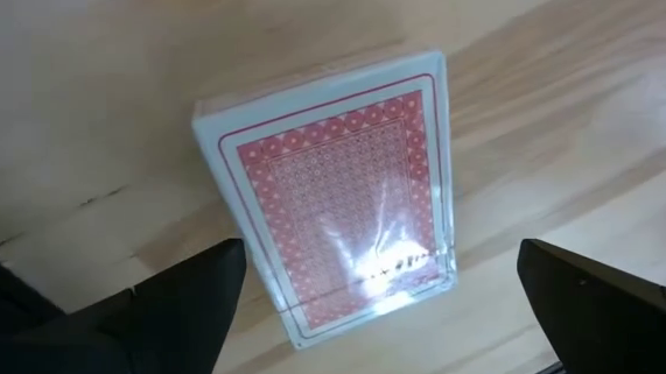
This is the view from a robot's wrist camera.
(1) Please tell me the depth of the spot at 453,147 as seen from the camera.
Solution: The depth is 13.9 cm.
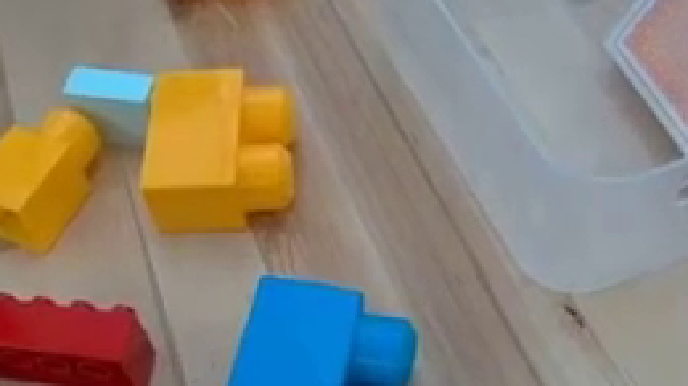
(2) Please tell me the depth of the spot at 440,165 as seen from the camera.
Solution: The depth is 37.2 cm.
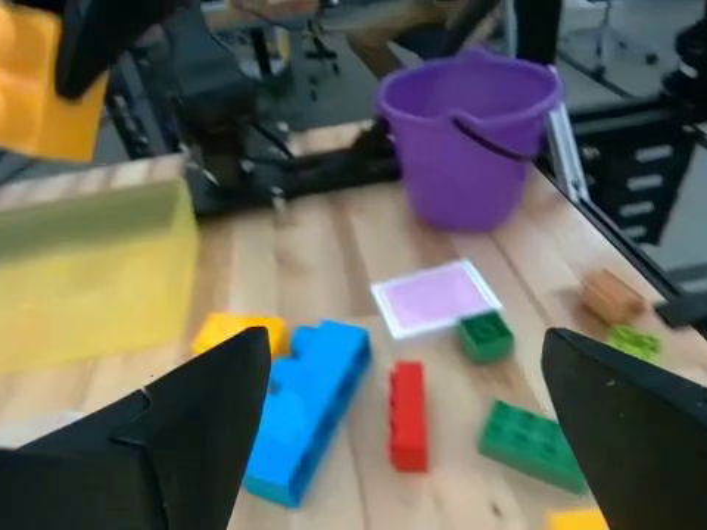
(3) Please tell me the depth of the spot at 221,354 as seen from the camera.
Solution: The depth is 9.0 cm.
